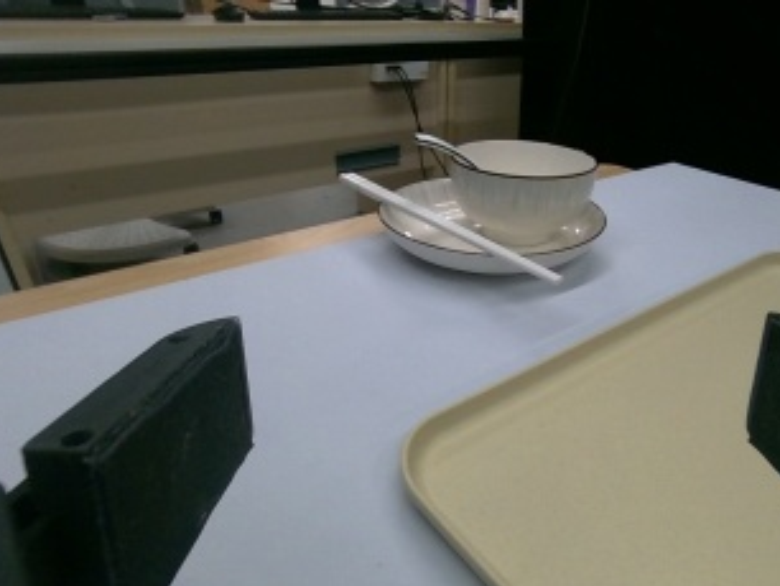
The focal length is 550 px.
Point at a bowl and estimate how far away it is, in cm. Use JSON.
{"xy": [526, 187], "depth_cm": 38.0}
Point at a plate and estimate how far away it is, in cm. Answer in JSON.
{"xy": [544, 256], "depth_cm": 37.2}
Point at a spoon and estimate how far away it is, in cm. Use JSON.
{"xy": [426, 141], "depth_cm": 41.0}
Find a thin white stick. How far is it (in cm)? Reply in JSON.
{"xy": [442, 222], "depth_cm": 39.0}
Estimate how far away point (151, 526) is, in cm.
6.5
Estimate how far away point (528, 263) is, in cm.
34.6
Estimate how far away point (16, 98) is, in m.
1.060
